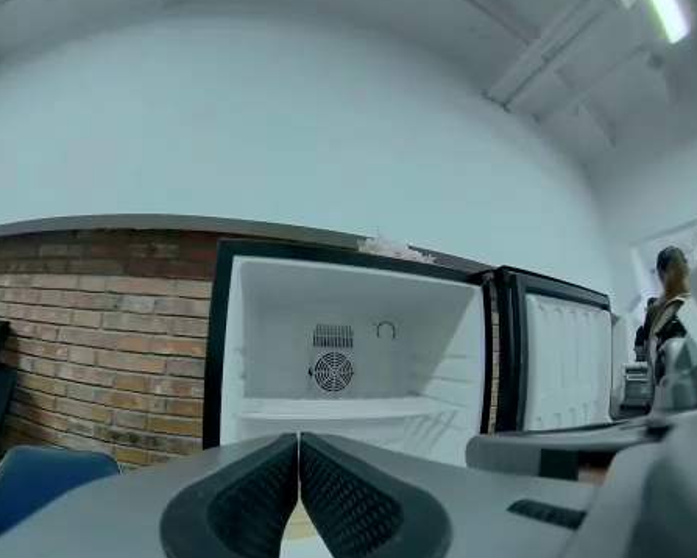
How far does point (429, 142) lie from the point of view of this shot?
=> 97.7 centimeters
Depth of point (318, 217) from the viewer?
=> 67.4 centimeters
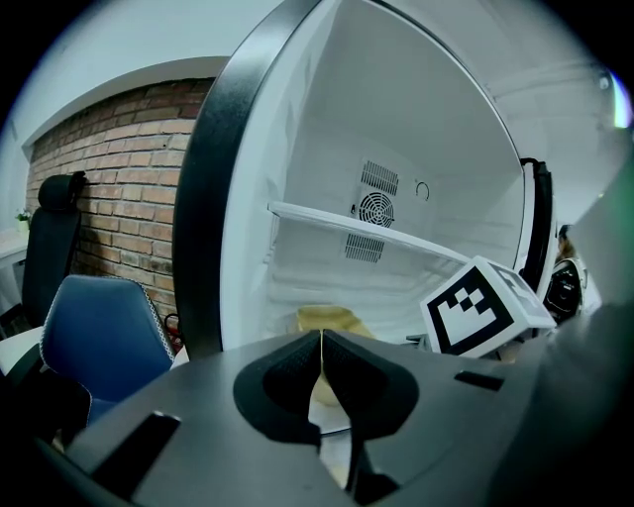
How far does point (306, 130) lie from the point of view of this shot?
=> 22.3 centimeters
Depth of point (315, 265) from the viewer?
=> 28.8 centimeters
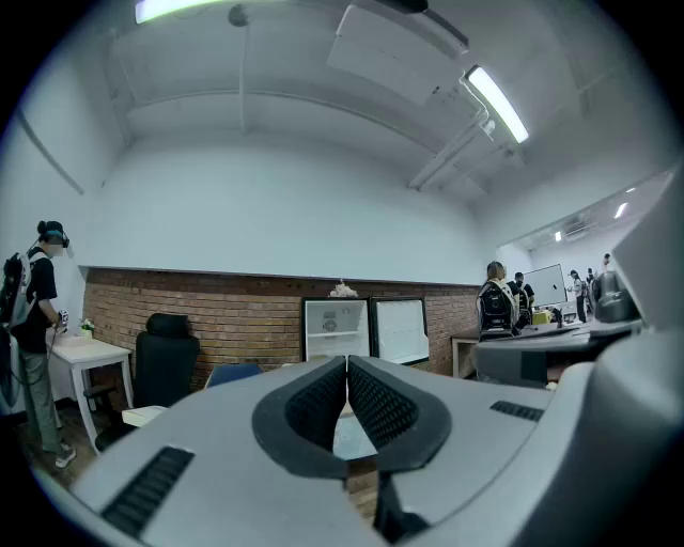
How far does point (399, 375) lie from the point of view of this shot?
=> 7.7 centimeters
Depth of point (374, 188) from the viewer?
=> 176.8 centimeters
